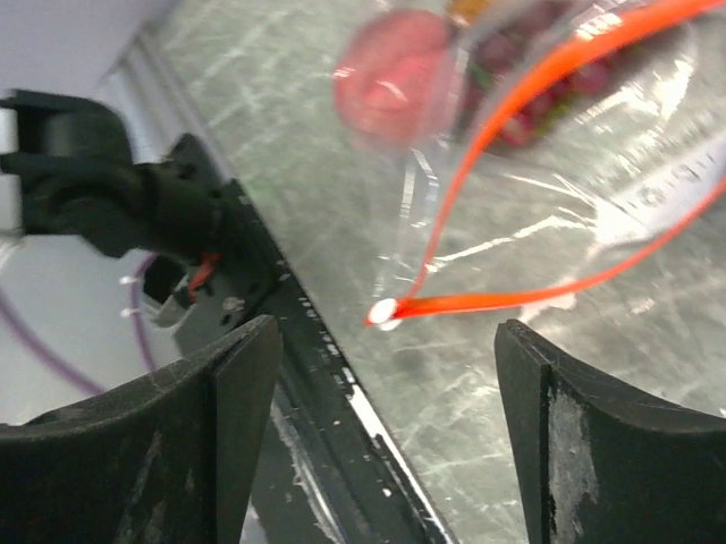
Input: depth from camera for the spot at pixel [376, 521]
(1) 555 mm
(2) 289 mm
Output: 2
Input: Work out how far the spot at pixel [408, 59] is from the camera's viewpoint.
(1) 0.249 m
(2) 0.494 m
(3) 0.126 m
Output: 1
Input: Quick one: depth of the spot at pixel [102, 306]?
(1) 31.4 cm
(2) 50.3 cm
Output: 2
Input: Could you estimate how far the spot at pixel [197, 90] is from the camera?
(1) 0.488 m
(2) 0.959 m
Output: 1
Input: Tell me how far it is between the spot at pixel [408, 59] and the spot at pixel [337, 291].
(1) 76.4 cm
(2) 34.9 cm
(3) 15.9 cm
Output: 3
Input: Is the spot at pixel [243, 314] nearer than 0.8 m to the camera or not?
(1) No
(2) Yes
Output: 2
